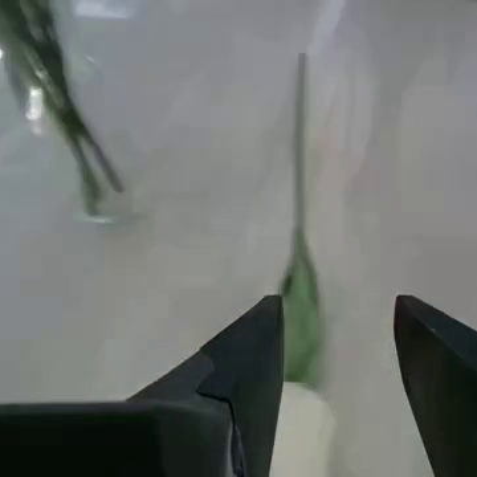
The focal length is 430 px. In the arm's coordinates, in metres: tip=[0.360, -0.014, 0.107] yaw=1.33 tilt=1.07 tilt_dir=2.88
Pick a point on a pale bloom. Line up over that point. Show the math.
Pale bloom: at (302, 424)
Where the gripper would land: (317, 435)
Error right in the picture ≈ -0.005 m
Error up in the picture ≈ 0.005 m
Picture right, in the arm's axes = (cos(yaw), sin(yaw)) = (cos(1.33), sin(1.33)) = (0.238, 0.971)
Picture up, in the arm's axes = (-sin(yaw), cos(yaw)) = (-0.971, 0.238)
Move = error right · picture right + error up · picture up = -0.005 · (0.238, 0.971) + 0.005 · (-0.971, 0.238) = (-0.006, -0.004) m
Target = tip + move = (0.360, -0.014) + (-0.006, -0.004) = (0.354, -0.018) m
Distance to move = √((-0.006)² + (-0.004)²) = 0.007 m
Lined up before the move (within 0.02 m)? 0.007 < 0.02, so yes
